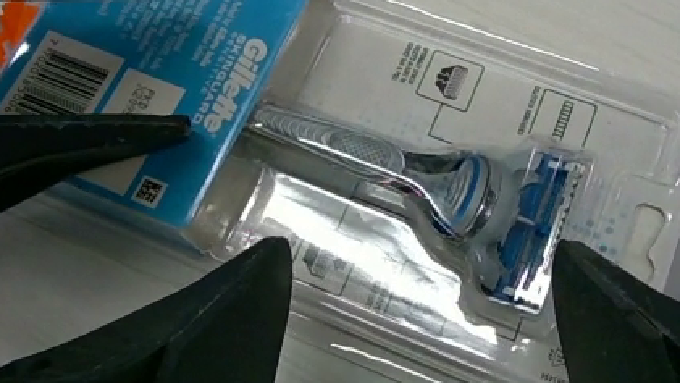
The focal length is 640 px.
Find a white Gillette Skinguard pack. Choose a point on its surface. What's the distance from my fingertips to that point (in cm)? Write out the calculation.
Where the fingertips would meet: pixel (409, 243), depth ≈ 14.9 cm
White Gillette Skinguard pack: pixel (422, 152), depth ≈ 18.1 cm
Forward = object depth - fingertip depth = 18.1 - 14.9 = 3.2 cm
Right of the fingertips ≈ 0.3 cm
Down from the fingertips ≈ -2.2 cm
Straight-line distance = √(forward² + right² + down²) = √(3.2² + 0.3² + (-2.2)²) = 3.9 cm
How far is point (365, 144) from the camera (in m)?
0.167
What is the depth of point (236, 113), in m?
0.165
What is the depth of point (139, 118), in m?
0.144
